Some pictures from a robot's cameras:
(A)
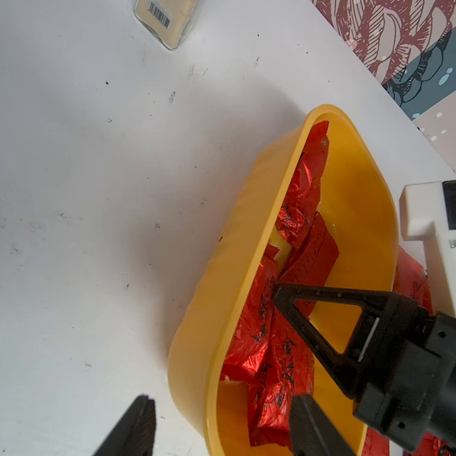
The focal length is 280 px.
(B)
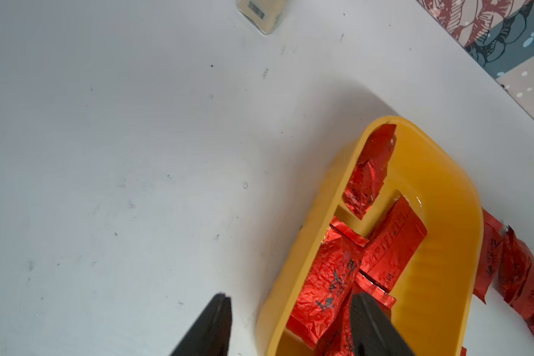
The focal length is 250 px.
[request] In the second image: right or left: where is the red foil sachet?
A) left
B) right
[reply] B) right
